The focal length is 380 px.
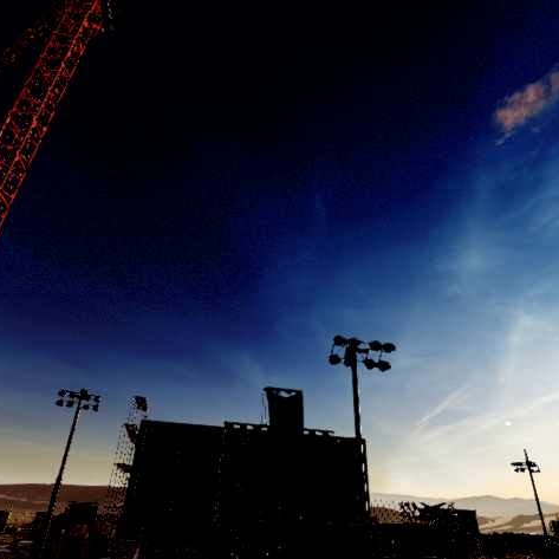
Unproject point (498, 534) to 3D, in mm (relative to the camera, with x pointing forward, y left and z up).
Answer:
(48874, -30182, -35512)

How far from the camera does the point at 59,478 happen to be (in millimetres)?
22554

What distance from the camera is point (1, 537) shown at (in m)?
44.6

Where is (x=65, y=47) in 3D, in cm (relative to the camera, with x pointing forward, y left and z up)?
(4919, 2611, 2775)

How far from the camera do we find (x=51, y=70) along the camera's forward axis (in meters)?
45.8

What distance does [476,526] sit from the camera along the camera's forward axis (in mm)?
45062

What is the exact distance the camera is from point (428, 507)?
4297cm

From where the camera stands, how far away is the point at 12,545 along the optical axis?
37.2 meters

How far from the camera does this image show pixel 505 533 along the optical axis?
158ft

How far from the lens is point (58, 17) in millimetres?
68628

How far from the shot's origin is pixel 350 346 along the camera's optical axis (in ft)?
52.5

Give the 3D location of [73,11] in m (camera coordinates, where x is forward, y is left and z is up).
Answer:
(56.25, 28.45, 36.51)
